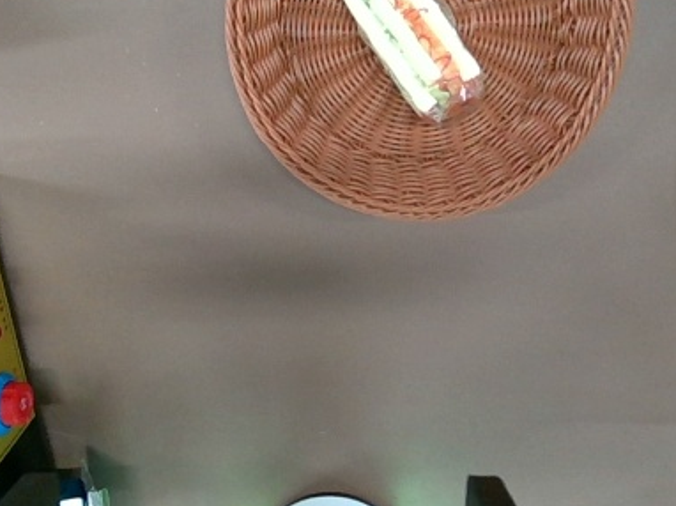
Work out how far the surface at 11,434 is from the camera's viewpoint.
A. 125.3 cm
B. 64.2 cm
B
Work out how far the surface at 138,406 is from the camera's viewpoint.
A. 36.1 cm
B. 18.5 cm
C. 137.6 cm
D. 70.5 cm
D
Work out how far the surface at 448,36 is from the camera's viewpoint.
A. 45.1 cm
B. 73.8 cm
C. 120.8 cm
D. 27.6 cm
A
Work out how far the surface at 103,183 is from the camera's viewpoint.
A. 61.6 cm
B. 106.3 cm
A
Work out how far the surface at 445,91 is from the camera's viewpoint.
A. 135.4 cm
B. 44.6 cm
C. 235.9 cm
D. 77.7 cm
B
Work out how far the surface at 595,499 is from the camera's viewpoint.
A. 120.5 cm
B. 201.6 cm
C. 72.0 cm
C
